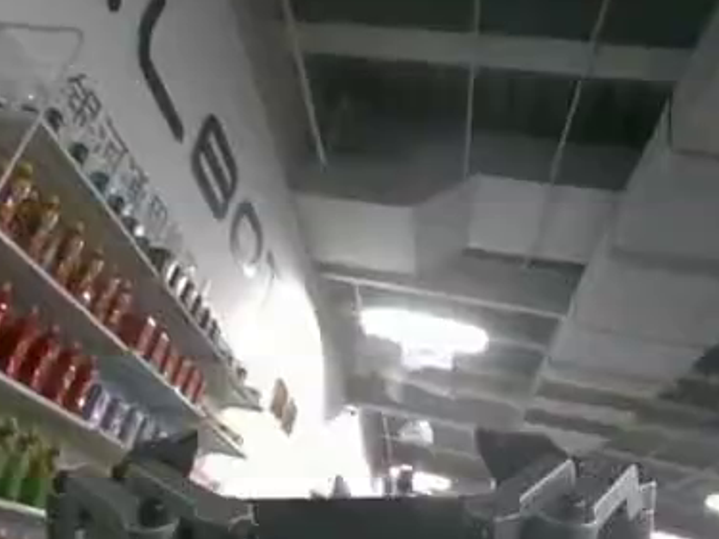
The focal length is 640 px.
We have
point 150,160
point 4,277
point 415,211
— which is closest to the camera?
point 4,277

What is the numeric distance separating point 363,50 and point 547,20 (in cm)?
111.5

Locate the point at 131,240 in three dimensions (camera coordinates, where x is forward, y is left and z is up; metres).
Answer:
(2.271, 0.835, 0.105)

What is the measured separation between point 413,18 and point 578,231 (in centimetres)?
231.9

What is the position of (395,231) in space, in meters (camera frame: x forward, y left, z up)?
(5.267, -0.288, 0.310)

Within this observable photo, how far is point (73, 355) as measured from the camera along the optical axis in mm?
2167

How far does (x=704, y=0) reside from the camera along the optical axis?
11.784ft

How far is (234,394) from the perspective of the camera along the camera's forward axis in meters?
3.810

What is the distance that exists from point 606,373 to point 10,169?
601.5cm

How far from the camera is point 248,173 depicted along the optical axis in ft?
13.751

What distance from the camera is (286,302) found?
5.518 meters

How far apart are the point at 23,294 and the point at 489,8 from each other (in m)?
3.103

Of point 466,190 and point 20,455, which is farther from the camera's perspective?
point 466,190

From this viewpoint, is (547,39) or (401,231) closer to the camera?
(547,39)

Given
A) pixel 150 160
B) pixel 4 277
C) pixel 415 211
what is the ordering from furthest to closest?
1. pixel 415 211
2. pixel 150 160
3. pixel 4 277

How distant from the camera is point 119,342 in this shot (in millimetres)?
2275

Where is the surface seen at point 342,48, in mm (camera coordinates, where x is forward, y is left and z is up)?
(4153, 119, 1421)

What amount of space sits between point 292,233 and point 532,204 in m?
1.948

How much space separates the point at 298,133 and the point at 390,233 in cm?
110.7

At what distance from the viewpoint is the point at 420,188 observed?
5015mm

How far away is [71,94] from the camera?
2.332 m

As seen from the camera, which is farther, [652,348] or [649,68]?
[652,348]

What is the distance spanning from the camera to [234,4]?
356.9 centimetres
